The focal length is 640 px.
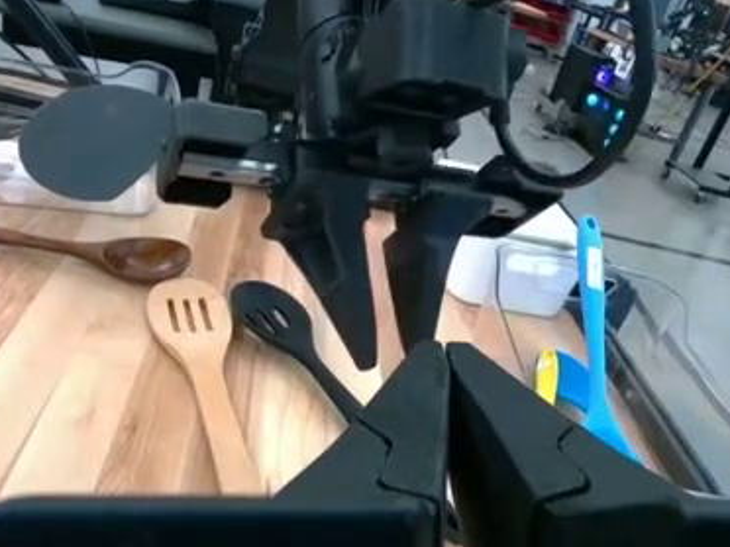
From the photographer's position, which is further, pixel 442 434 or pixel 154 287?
pixel 154 287

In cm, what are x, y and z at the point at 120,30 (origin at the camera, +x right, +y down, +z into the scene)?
(-36.1, -36.1, 94.6)

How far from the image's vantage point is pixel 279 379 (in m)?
0.470

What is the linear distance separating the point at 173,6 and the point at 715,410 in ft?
7.231

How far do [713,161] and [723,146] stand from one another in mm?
150

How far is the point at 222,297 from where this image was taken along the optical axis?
0.527 m

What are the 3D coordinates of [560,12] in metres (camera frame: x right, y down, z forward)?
(1.615, -2.156, 5.167)

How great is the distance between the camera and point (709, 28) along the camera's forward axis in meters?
4.609

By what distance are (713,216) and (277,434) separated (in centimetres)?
460.7

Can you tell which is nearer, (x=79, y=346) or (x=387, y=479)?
(x=387, y=479)

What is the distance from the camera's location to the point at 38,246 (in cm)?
51.9

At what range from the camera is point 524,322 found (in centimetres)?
63.7

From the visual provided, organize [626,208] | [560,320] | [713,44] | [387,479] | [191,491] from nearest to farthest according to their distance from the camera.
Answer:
[387,479] → [191,491] → [560,320] → [626,208] → [713,44]

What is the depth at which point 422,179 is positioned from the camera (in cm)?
28.2

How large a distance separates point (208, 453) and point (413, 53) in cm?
27.6

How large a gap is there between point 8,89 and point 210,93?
336 mm

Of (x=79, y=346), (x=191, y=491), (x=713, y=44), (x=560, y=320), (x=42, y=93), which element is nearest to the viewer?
(x=191, y=491)

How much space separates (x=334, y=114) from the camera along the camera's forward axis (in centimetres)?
26.6

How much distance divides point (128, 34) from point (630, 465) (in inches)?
40.72

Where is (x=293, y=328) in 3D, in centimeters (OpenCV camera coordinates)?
(-5.5, 4.3, 50.3)

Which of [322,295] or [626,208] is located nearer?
[322,295]

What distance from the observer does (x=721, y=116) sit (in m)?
4.688

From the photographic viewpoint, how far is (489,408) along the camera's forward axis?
3.03 inches
